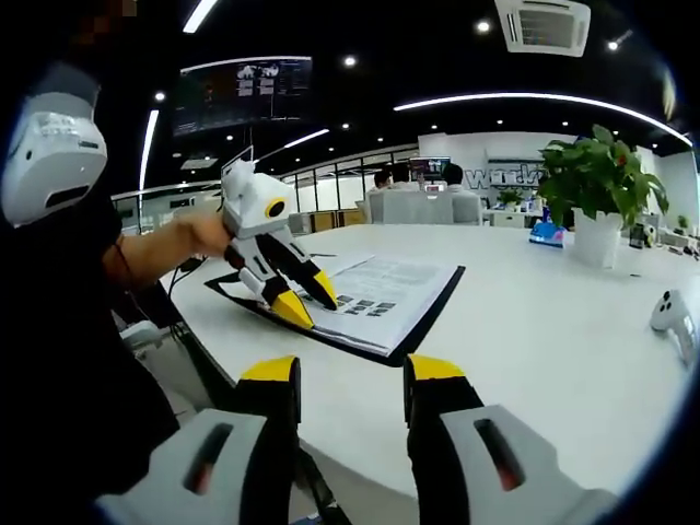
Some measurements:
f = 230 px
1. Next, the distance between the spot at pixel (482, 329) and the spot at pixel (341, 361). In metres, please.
Just about 0.152 m.
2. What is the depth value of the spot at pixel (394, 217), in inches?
Approximately 57.0 in.
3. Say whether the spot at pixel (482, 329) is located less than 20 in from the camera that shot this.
yes
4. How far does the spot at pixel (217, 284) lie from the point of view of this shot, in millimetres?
I'd say 454 mm.
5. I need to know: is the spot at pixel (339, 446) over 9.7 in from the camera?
no
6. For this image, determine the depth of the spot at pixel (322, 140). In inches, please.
It's 210.8 in away.
